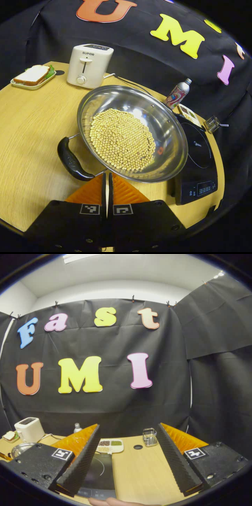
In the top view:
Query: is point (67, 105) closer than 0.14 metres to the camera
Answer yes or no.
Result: No
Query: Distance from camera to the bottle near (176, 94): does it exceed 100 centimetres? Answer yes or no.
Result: No
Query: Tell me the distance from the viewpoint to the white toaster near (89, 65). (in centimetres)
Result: 27.2 centimetres.
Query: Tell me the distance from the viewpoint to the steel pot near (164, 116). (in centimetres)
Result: Its depth is about 29.7 centimetres.
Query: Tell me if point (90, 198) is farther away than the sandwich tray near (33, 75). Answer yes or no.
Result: No
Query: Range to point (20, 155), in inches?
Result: Maybe 5.2 inches.
